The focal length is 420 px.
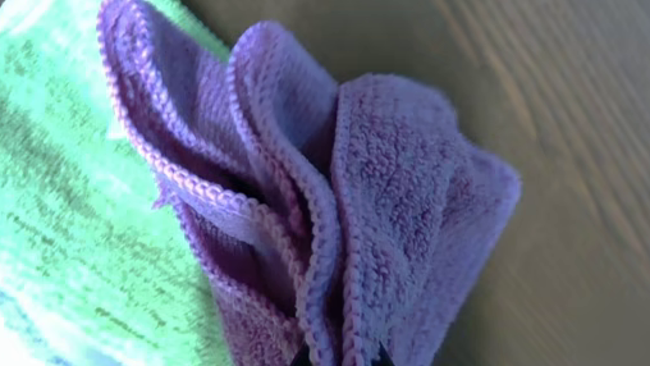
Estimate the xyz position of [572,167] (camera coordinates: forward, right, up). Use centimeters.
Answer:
(26.1, 15.8, 1.0)

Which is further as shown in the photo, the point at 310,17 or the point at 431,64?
the point at 431,64

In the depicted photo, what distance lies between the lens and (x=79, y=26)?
0.156 meters

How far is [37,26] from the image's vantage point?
0.500 ft

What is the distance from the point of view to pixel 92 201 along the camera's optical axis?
157mm

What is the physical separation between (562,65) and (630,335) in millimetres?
187

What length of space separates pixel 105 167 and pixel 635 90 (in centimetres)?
33.0

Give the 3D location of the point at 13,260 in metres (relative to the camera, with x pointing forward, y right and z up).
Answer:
(0.144, -0.108, -0.027)

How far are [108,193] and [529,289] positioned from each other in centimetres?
23.0

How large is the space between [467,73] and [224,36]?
13.5 centimetres

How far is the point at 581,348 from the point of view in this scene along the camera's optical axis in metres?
0.255

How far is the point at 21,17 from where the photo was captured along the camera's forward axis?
0.500 ft

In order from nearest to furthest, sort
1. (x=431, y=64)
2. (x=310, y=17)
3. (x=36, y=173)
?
(x=36, y=173) < (x=310, y=17) < (x=431, y=64)

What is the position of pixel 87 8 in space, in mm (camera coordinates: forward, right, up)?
(156, -87, 64)

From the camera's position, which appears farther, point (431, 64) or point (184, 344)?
point (431, 64)

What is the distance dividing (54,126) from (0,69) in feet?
0.079

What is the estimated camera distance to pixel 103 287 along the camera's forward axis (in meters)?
0.154

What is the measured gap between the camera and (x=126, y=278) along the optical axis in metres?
0.158

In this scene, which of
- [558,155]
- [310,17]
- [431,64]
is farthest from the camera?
[558,155]

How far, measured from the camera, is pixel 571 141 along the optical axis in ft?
0.860

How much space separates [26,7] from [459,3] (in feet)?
0.681

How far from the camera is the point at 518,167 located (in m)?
0.247

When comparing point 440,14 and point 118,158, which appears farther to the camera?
point 440,14
